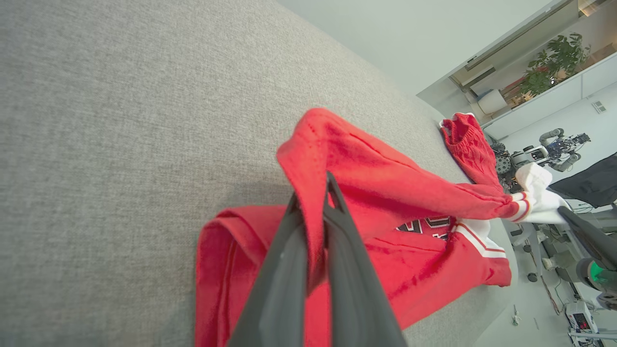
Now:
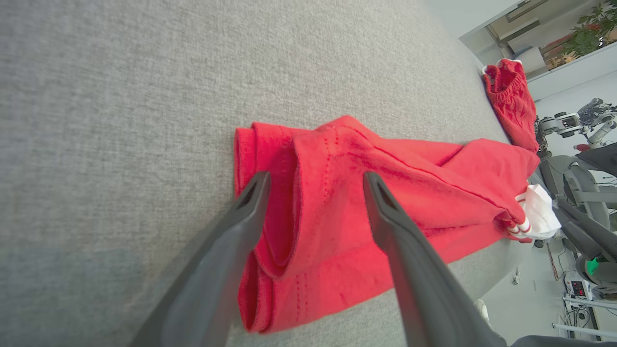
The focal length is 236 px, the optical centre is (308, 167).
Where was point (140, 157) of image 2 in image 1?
[109, 261]
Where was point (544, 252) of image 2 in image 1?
[540, 285]
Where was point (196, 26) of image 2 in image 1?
[164, 138]
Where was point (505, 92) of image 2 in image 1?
[461, 143]
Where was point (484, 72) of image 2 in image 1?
[441, 126]
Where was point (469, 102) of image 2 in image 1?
[427, 157]
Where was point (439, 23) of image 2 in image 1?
[394, 90]
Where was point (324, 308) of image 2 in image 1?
out of view
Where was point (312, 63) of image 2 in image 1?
[269, 152]
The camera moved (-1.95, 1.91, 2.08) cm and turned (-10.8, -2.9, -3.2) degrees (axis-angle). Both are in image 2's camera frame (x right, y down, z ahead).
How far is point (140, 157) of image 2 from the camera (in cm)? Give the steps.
Match in image 1: (109, 261)
Lens distortion: too large to triangulate
Depth by eye ≈ 8.1 cm
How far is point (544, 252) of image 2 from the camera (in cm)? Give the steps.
Match in image 1: (540, 285)
Lens distortion: too large to triangulate
Depth by eye ≈ 173.7 cm
